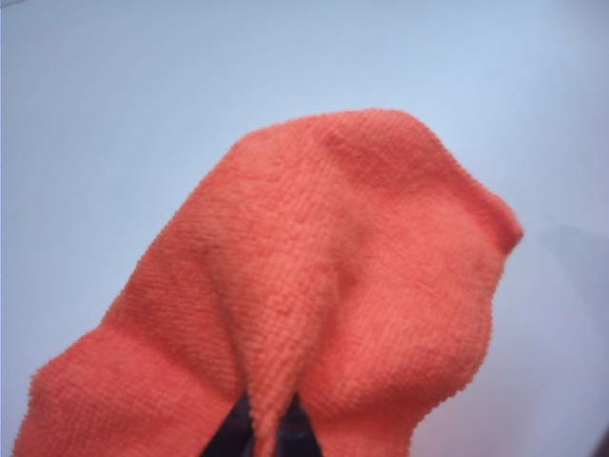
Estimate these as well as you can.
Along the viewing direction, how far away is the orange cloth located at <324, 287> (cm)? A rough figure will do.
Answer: Looks like 10 cm.
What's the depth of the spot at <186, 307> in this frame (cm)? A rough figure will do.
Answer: It's about 11 cm away.
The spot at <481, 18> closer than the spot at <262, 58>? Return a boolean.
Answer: False
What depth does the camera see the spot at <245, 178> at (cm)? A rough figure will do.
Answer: Estimated at 11 cm.
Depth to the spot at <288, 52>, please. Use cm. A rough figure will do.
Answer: Roughly 38 cm from the viewpoint.
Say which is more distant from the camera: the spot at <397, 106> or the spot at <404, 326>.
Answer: The spot at <397, 106> is further away.
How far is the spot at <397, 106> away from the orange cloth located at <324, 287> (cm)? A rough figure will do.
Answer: I get 27 cm.
